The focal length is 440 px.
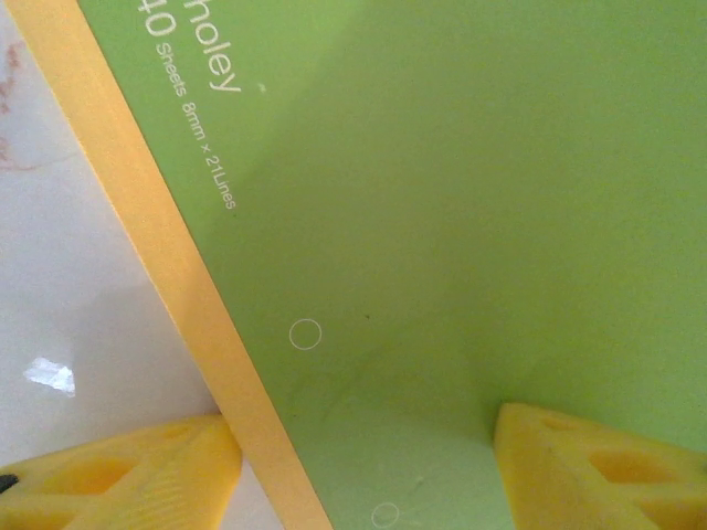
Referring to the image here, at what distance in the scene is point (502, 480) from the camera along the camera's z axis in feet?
0.32

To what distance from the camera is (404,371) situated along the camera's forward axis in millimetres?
84

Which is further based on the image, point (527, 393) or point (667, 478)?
point (527, 393)

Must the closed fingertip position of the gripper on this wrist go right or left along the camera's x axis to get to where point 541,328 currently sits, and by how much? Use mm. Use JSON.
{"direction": "right", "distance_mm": 37}

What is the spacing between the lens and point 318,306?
78 millimetres

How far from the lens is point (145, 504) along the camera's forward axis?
0.200ft

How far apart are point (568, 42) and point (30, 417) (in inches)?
4.51

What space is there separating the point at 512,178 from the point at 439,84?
0.02 meters

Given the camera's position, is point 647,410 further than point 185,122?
Yes

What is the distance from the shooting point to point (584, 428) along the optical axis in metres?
0.08

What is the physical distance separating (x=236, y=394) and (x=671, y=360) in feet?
0.31

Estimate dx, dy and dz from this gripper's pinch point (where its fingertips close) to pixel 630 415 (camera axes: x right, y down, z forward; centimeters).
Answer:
(6.1, 0.0, 0.4)

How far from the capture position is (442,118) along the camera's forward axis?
0.07 m

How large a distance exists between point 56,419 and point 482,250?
82 millimetres

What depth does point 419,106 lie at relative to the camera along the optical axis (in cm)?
7.4

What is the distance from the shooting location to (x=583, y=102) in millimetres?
78

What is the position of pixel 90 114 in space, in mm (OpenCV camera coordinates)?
(-39, -22, 64)

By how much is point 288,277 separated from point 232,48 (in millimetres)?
37

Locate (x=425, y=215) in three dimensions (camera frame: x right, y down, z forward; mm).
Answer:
(13, -9, 78)

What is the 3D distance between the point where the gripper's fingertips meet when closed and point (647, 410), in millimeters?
66

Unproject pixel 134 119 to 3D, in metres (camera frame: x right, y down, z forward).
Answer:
(-0.033, -0.022, 0.065)

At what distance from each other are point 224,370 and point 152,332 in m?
0.01

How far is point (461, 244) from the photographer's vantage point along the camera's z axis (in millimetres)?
81
